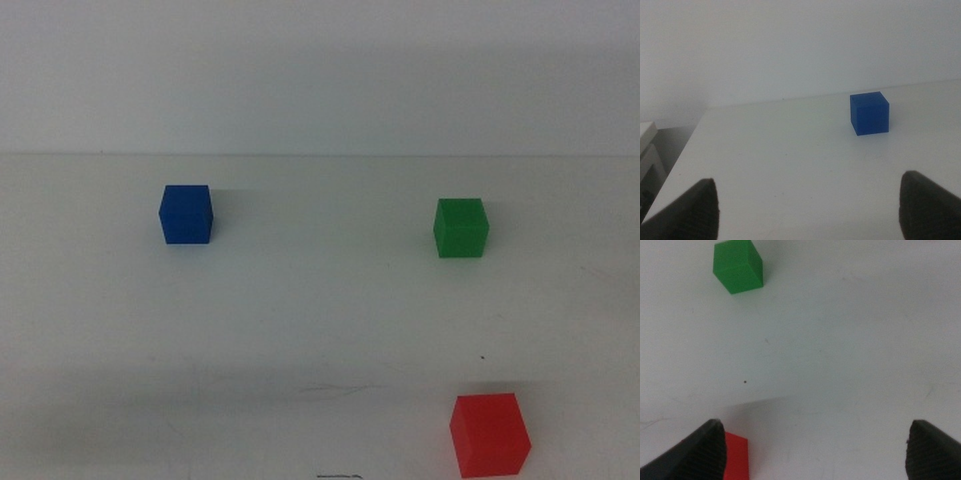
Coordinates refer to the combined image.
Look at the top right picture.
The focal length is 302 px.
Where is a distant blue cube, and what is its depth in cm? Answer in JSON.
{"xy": [868, 113], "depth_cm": 46.6}
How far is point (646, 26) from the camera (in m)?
0.58
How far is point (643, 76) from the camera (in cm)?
63.3
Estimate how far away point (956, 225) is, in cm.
8.0
